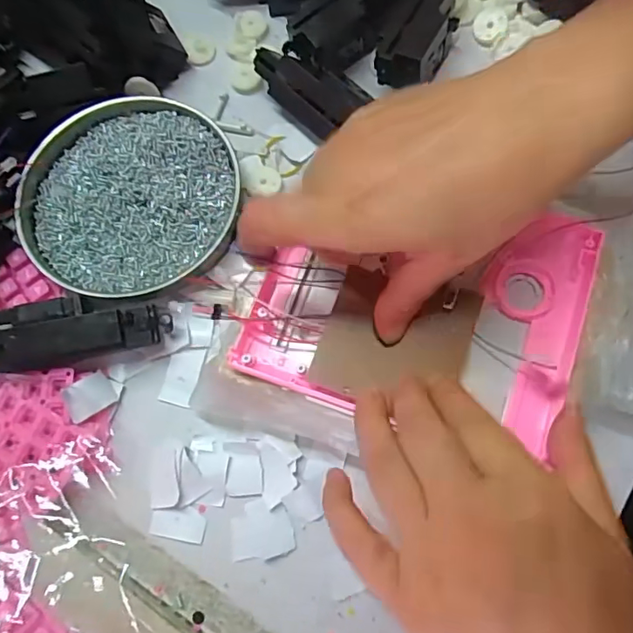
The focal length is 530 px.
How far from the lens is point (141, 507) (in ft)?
0.948

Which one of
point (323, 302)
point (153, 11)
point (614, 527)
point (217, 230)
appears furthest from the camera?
point (153, 11)

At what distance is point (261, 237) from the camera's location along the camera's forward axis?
0.710 feet

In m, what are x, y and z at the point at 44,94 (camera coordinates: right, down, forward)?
(-0.180, -0.147, 0.349)

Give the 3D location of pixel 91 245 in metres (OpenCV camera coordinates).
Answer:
(-0.141, -0.045, 0.331)

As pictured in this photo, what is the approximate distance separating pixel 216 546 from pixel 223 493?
0.027 metres

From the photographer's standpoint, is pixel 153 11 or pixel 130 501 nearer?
pixel 130 501

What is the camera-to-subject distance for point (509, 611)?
17.3 centimetres

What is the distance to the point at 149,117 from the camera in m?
0.347

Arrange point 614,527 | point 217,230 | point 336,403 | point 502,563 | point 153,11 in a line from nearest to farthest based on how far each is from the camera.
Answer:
1. point 502,563
2. point 614,527
3. point 336,403
4. point 217,230
5. point 153,11

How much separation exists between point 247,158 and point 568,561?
287 millimetres

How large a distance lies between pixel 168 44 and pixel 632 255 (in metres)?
0.333

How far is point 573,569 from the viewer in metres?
0.172

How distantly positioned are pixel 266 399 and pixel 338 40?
9.58 inches

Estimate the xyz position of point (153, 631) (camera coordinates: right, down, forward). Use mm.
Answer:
(-80, 156, 261)

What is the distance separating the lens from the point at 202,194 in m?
0.336

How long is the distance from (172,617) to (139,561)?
0.033 metres

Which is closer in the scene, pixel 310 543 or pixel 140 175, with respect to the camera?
pixel 310 543

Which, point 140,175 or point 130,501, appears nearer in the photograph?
point 130,501

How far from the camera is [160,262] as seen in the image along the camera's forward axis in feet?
1.076

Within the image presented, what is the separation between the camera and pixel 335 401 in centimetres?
26.3

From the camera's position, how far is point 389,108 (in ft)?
0.702

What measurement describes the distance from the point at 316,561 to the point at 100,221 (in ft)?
0.789
